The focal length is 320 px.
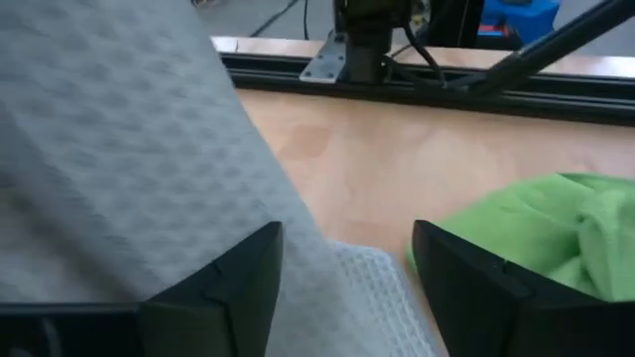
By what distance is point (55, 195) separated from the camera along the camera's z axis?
3.23 inches

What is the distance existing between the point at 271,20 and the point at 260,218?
3547 millimetres

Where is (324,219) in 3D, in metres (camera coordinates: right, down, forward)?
(0.004, 0.034, 0.281)

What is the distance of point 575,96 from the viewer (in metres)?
0.360

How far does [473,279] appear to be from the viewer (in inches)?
2.82

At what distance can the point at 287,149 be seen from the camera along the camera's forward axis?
0.356m

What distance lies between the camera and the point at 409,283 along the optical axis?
0.231 metres

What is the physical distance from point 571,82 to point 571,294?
0.408 m

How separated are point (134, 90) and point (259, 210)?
0.169 ft

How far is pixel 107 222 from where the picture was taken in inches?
3.49

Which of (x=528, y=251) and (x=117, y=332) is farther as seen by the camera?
(x=528, y=251)

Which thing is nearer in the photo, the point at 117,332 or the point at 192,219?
the point at 117,332

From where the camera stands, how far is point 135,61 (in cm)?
8.7

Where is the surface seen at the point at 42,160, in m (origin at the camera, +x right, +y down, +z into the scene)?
(-0.069, -0.005, 0.078)

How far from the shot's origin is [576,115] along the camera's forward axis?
344mm

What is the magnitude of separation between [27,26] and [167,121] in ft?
0.115

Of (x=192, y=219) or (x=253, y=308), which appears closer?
(x=253, y=308)

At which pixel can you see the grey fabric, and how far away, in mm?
(118, 158), 88 mm
